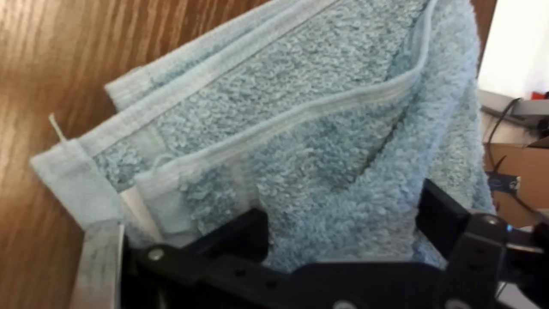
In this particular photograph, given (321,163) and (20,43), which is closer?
(20,43)

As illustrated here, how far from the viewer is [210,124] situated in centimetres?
12.4

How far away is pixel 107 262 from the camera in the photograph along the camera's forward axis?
0.301 feet

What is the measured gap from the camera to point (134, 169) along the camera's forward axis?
117 millimetres

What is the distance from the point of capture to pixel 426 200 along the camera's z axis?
0.436ft

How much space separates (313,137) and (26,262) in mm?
117

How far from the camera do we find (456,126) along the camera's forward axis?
0.486ft

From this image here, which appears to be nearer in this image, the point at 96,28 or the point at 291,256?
the point at 96,28

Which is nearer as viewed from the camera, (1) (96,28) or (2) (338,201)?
(1) (96,28)

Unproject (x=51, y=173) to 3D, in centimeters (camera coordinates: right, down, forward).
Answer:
(-7.6, 0.6, 10.7)

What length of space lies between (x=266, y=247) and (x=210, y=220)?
0.089 ft

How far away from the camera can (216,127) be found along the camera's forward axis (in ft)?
0.409

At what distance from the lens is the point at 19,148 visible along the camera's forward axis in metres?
0.106

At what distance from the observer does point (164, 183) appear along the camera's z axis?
0.119 meters

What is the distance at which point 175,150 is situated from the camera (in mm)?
121

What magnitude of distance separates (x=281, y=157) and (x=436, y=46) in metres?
0.086

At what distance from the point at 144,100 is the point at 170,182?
32 mm

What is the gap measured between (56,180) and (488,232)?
0.477 ft

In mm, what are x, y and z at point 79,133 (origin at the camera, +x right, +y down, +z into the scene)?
(-70, -8, 112)

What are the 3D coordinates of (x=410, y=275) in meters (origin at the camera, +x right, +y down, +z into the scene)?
(0.038, 0.034, 0.088)

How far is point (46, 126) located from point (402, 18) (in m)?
0.148
